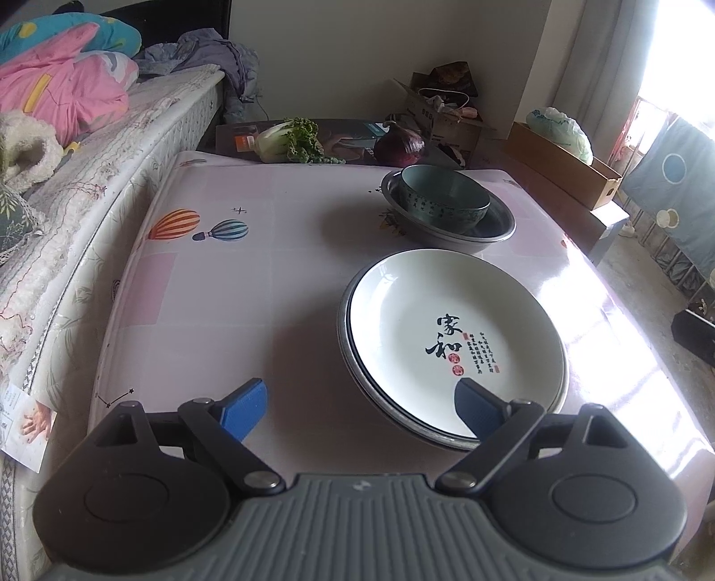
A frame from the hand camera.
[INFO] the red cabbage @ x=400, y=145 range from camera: 59.2 centimetres
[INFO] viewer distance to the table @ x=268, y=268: 32.2 centimetres
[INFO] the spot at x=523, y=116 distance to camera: 129.8 centimetres
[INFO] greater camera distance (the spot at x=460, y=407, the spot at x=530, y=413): the spot at x=460, y=407
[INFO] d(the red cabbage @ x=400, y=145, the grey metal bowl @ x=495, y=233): 32.4 centimetres
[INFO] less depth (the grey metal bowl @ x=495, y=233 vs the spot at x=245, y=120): the grey metal bowl @ x=495, y=233
